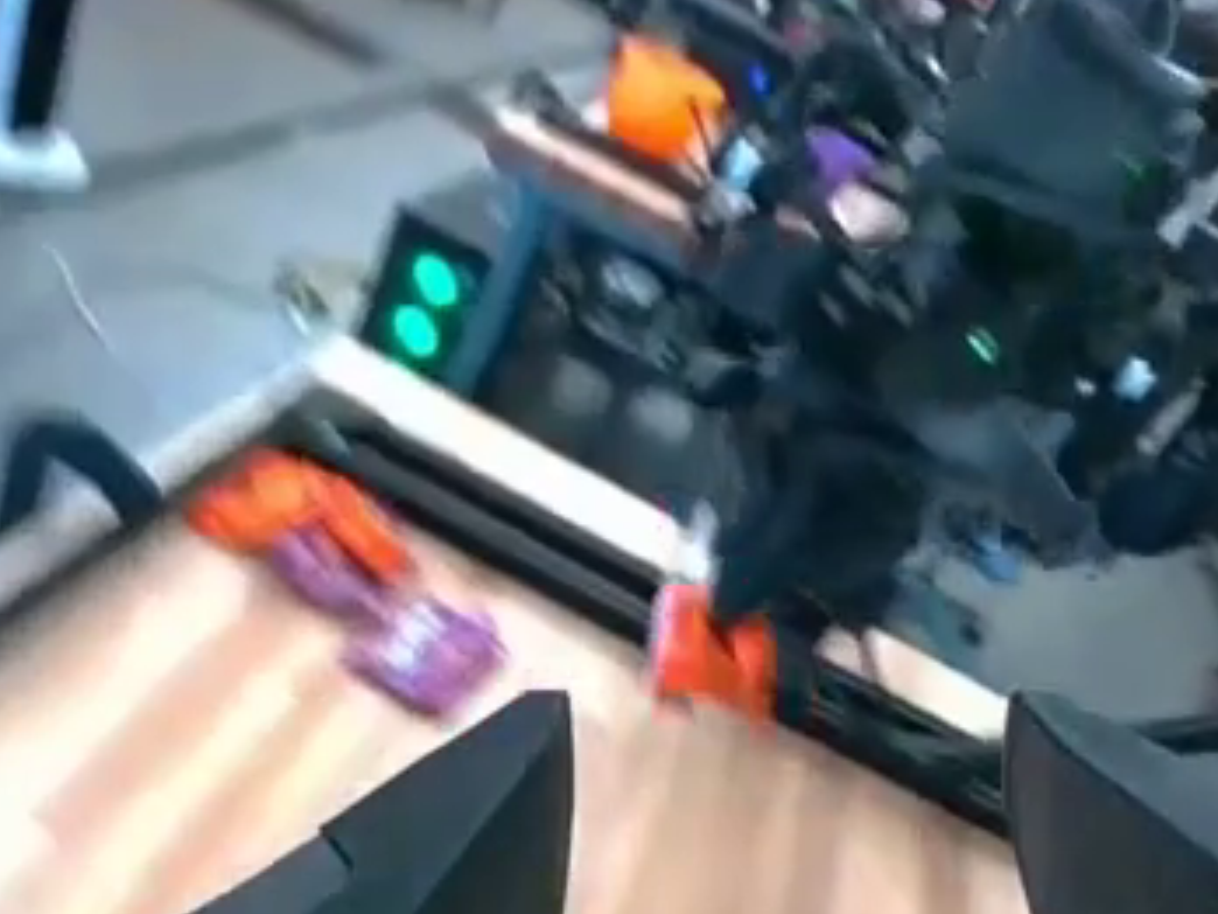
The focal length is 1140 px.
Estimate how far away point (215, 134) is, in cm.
336.8
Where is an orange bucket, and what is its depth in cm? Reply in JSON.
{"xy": [666, 92], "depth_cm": 187.0}
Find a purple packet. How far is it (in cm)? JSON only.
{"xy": [432, 653], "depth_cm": 65.8}
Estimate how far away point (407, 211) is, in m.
2.245
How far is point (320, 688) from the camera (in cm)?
60.9
